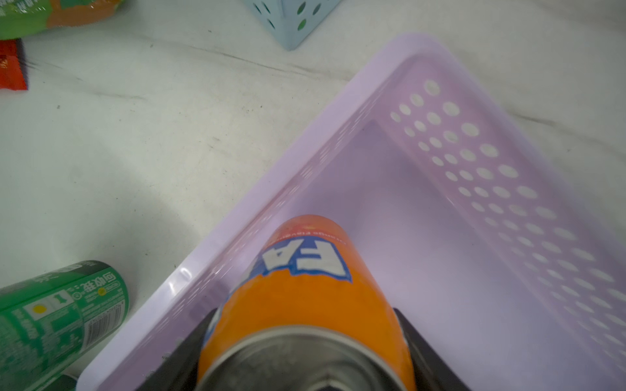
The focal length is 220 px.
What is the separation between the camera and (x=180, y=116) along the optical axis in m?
0.19

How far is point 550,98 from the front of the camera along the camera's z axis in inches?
6.94

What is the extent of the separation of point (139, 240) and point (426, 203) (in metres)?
0.25

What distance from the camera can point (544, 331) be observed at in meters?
0.18

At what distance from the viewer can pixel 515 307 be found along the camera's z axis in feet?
0.60

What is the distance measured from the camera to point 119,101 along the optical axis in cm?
19.0

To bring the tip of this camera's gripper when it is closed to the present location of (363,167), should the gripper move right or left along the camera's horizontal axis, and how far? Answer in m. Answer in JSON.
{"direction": "right", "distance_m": 0.049}

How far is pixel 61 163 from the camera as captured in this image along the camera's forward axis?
19.4 centimetres

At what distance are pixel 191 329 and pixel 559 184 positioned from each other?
0.840 ft

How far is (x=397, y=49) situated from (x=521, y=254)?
0.17 m

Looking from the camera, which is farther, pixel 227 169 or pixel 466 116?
pixel 227 169

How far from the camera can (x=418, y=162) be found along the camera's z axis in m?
0.18

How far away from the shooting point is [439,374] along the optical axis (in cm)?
6.2

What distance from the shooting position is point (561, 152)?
0.18 m

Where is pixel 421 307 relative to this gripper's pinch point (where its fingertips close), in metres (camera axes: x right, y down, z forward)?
(0.099, 0.038, 0.091)

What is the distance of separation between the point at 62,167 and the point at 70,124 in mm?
36

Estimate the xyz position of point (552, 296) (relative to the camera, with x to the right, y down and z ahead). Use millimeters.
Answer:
(198, 75, 175)

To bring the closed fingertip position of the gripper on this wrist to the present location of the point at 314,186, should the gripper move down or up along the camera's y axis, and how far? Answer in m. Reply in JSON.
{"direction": "up", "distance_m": 0.058}

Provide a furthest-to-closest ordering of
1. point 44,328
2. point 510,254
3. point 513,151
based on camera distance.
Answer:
point 510,254, point 44,328, point 513,151

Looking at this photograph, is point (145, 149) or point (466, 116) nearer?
point (466, 116)

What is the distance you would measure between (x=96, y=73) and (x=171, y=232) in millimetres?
143

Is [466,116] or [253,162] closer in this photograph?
[466,116]

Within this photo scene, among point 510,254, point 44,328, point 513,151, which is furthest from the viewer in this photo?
point 510,254

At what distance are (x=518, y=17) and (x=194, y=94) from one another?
27.1cm

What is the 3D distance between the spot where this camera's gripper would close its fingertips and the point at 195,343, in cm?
4.3

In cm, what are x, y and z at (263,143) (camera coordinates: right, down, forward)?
(-3.4, -4.2, 18.7)

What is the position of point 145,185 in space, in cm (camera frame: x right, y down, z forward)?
(-13.9, -0.8, 19.2)
